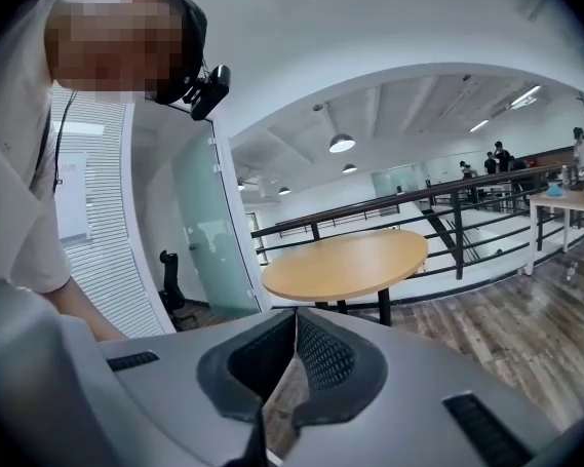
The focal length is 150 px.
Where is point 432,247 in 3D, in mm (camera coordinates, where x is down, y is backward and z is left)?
(147, -1174, -1353)

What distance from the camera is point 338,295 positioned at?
18.89 inches

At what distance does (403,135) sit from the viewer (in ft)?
15.518

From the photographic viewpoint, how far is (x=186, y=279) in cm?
214.8

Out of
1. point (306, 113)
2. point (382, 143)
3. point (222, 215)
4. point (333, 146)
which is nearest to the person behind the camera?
point (222, 215)

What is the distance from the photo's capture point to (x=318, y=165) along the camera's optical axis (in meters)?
6.283

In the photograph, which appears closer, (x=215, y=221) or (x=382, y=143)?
(x=215, y=221)

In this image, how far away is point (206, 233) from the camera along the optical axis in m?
1.744

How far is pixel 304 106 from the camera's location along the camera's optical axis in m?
1.321

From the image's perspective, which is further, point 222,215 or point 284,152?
point 284,152

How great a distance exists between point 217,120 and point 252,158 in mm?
3838

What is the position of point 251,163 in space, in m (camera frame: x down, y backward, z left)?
(-2.551, -5.314, 1.481)

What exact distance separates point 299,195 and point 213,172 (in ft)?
18.741

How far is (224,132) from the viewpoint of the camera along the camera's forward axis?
1560 mm

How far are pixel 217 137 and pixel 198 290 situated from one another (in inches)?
82.57

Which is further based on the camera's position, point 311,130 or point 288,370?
point 311,130

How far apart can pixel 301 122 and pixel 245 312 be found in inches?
180.74

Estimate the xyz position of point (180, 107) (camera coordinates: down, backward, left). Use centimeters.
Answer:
(-118.4, -103.6, 107.5)

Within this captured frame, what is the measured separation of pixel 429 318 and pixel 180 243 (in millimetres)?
3000

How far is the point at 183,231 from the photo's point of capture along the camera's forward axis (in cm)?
193.5

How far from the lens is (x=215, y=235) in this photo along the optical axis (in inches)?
66.71

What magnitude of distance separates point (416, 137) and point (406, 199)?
6.376 m

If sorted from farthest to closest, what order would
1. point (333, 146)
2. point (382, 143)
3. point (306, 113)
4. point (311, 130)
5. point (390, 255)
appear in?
point (382, 143)
point (311, 130)
point (306, 113)
point (333, 146)
point (390, 255)
